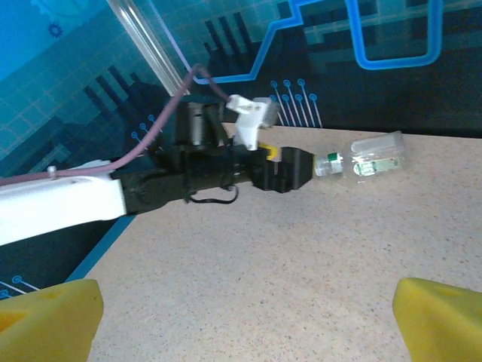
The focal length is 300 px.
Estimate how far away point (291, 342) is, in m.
0.42
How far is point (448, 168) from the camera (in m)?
0.50
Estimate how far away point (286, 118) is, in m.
0.76
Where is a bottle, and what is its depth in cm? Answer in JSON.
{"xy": [369, 157], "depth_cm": 52.9}
